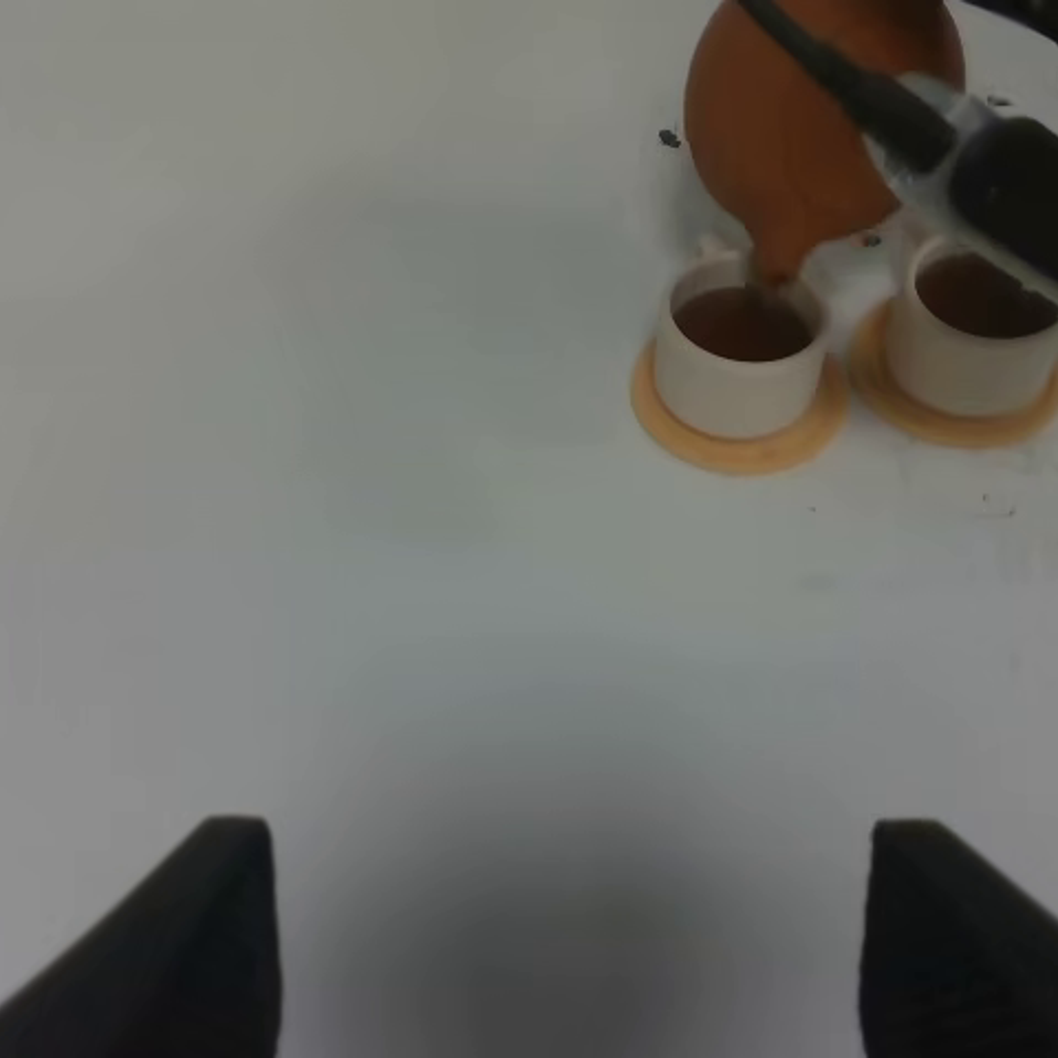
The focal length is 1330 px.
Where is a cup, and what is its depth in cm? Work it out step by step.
Pixel: (970, 375)
Opposite edges: (896, 300), (1047, 383)
Size in the image = sqrt((1047 - 896)^2 + (383 - 300)^2) = 172 px
Physical size: about 5.5 cm
Depth = focal length * physical size / size in the image = 1330 * 5.5 / 172 = 42.5 cm
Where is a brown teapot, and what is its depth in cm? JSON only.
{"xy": [776, 148], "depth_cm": 38.6}
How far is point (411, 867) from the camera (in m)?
0.36
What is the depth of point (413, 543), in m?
0.42
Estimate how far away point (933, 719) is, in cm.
38.5
